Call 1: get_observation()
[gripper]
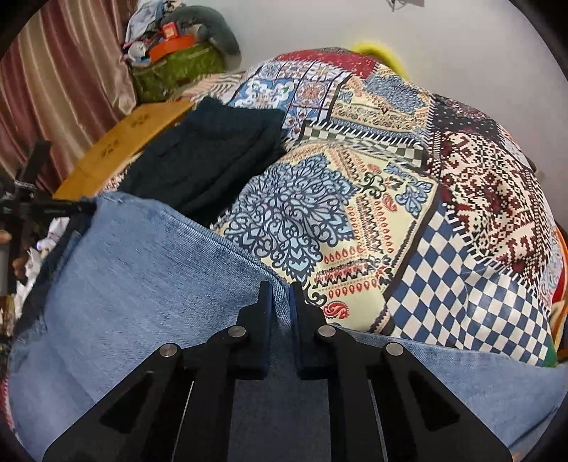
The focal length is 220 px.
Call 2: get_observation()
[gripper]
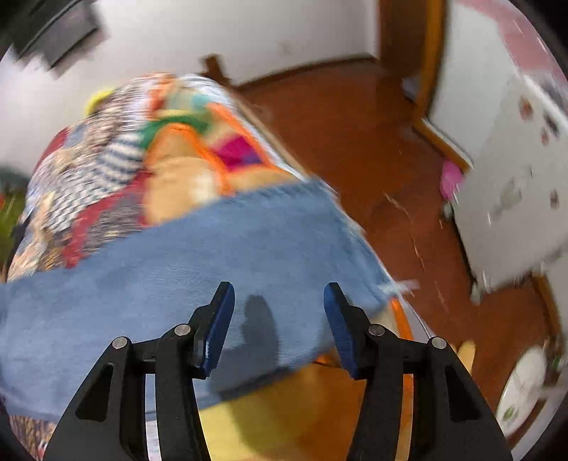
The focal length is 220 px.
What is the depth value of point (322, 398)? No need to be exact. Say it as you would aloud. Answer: one hundred eight millimetres
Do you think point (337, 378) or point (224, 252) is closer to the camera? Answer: point (337, 378)
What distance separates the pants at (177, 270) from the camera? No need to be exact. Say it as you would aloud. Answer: one hundred fifty-three millimetres
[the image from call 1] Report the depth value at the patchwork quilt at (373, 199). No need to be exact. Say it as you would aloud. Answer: one hundred sixty-six millimetres
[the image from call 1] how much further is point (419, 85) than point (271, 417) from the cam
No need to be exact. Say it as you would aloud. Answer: six hundred eighty-four millimetres
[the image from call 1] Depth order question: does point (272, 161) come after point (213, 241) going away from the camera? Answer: yes
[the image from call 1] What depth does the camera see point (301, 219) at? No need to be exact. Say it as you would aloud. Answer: one hundred sixty-one millimetres
